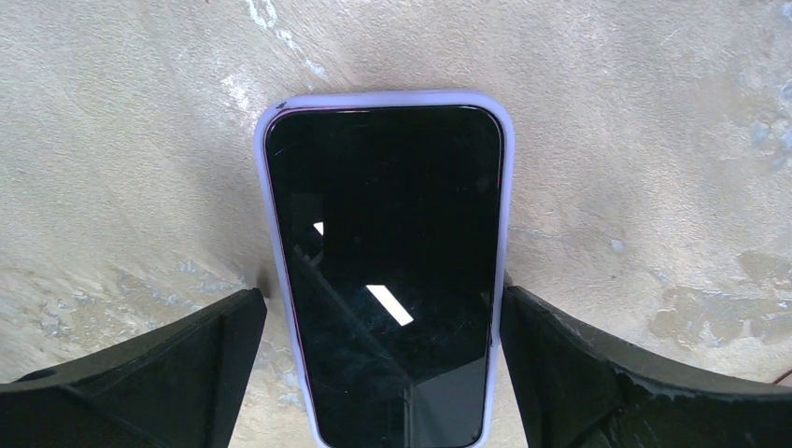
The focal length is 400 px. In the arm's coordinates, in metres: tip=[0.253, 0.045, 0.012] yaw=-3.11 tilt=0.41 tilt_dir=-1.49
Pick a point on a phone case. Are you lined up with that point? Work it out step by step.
Phone case: pixel (408, 97)
Where the gripper would land: (381, 295)
Offset right in the image ~ 0.009 m
Offset up in the image ~ 0.070 m
Image right, in the arm's axes = (cos(yaw), sin(yaw)) = (cos(-3.11), sin(-3.11)) = (-1.000, -0.032)
Image up, in the arm's axes = (-sin(yaw), cos(yaw)) = (0.032, -1.000)
Move = offset right * image right + offset up * image up = 0.009 * (-1.000, -0.032) + 0.070 * (0.032, -1.000) = (-0.007, -0.070) m
Target = tip + move = (0.253, 0.045) + (-0.007, -0.070) = (0.246, -0.025) m
Distance to move = sqrt((-0.007)**2 + (-0.070)**2) = 0.070 m
Lined up (within 0.02 m)? 0.070 >= 0.02, so no
